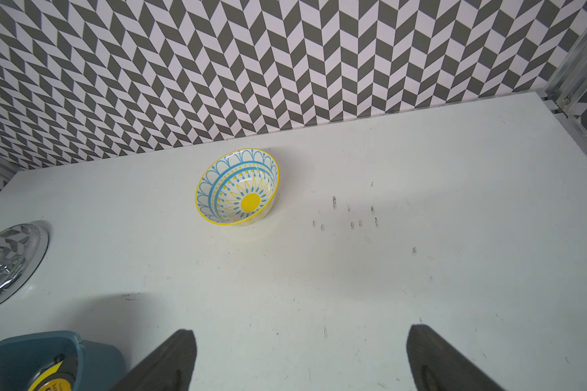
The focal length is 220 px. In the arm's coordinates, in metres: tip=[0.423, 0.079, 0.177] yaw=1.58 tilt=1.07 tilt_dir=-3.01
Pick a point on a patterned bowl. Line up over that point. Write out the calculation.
Patterned bowl: pixel (236, 191)
Spot straight below the gripper: (320, 354)
Gap right in the picture ~ -0.114 m
Gap up in the picture ~ 0.204 m
Picture right, in the arm's axes = (cos(yaw), sin(yaw)) = (cos(1.58), sin(1.58)) = (-0.009, 1.000)
Picture up, in the arm's axes = (-sin(yaw), cos(yaw)) = (-1.000, -0.009)
Move = gap right * picture right + gap up * picture up = -0.114 * (-0.009, 1.000) + 0.204 * (-1.000, -0.009) = (-0.203, -0.116) m
New position = tip + move = (0.423, 0.079) + (-0.203, -0.116) = (0.220, -0.037) m
Length of the move = sqrt((-0.203)**2 + (-0.116)**2) = 0.234 m
Lined up to begin with (within 0.02 m)? 0.234 >= 0.02, so no
